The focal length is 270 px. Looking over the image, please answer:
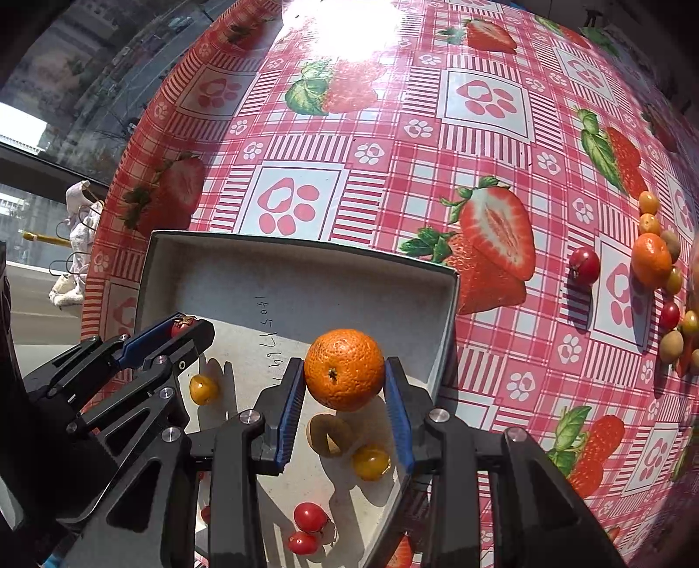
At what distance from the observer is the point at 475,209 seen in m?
0.141

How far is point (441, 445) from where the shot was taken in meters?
0.064

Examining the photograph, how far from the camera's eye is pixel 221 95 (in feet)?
0.646

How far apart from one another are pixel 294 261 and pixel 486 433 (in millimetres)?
134

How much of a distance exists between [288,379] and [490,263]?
123mm

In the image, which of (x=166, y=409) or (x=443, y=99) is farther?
(x=443, y=99)

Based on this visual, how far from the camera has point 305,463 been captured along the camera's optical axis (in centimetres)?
15.2

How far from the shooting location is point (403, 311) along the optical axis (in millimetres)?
144

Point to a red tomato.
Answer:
[584, 265]

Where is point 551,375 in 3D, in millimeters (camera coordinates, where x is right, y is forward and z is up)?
(126, 121, -46)

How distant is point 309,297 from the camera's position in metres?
0.158

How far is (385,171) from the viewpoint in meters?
0.158

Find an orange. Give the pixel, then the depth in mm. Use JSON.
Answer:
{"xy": [343, 369], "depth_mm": 106}

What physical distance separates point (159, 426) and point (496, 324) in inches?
6.71

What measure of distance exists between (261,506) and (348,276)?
18.9 cm

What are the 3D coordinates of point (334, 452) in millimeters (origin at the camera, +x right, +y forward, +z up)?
(-5, 129, -83)

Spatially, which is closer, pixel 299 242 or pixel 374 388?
pixel 374 388

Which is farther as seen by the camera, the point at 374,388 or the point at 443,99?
the point at 443,99

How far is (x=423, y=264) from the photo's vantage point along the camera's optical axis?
0.113m
